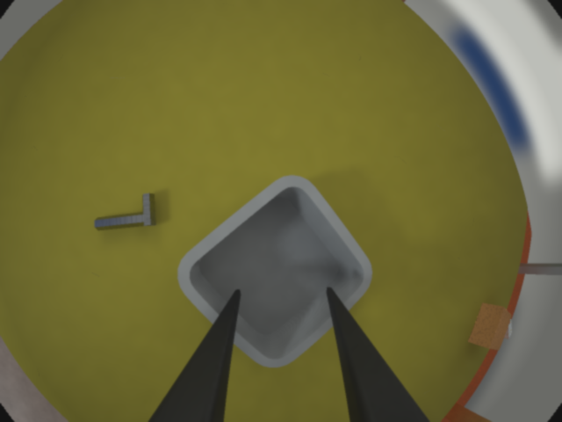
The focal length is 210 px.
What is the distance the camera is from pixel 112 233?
0.122m

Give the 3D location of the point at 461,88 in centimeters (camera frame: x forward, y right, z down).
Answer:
(26.6, 36.8, -25.0)

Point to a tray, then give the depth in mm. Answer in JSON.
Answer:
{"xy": [277, 270], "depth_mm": 146}

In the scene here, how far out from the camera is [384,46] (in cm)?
21.3

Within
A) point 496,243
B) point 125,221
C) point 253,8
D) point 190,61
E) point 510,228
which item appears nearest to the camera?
point 125,221

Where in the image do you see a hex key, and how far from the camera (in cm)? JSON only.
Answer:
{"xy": [130, 218], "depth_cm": 12.0}

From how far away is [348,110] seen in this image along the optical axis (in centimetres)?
17.9

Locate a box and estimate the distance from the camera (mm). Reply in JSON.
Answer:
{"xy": [486, 324], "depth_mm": 189}

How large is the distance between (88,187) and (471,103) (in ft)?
2.000

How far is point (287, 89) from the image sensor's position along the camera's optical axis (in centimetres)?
16.6

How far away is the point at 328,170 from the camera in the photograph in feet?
0.545

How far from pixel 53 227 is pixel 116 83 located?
14.3cm

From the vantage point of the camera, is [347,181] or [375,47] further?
[375,47]

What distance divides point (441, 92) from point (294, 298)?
367mm

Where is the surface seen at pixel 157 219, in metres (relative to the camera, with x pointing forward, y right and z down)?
(0.132, -0.088, 0.006)

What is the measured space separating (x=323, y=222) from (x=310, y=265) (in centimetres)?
4.0

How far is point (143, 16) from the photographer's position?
139 millimetres

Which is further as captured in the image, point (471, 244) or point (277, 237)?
point (471, 244)

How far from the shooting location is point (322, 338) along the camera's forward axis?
15.1cm

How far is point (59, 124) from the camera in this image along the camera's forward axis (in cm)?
11.1
